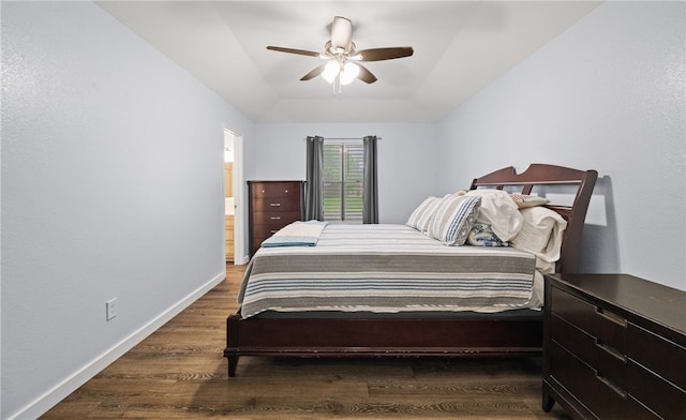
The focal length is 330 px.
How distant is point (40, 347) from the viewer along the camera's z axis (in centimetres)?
160

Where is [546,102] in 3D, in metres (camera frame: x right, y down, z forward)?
(1.59, -0.84, 2.54)

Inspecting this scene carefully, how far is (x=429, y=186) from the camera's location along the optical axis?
5.38 metres

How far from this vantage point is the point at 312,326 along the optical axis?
192cm

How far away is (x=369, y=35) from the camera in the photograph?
276 centimetres

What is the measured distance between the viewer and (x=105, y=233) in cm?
204

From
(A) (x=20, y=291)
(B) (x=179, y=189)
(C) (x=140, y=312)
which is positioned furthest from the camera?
(B) (x=179, y=189)

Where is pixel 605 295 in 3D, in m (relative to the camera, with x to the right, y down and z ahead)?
(1.06, 0.35, 1.32)

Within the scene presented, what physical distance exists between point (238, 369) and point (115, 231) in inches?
47.0

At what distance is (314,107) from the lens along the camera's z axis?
4.82 m

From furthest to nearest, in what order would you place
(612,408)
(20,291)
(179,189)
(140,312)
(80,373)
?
1. (179,189)
2. (140,312)
3. (80,373)
4. (20,291)
5. (612,408)

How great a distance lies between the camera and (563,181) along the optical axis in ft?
7.29

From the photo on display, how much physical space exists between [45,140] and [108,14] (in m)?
0.99

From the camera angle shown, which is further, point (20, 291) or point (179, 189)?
point (179, 189)

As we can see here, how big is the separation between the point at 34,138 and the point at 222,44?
169cm

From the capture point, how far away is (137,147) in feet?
7.72

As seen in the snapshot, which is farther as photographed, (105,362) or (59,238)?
(105,362)

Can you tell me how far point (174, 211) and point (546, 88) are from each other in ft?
10.6

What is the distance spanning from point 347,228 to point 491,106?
6.59 feet

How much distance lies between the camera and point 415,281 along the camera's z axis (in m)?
1.91

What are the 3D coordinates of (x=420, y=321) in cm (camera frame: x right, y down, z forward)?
(46, 66, 192)

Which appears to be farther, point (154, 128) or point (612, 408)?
point (154, 128)

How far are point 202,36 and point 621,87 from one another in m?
2.91
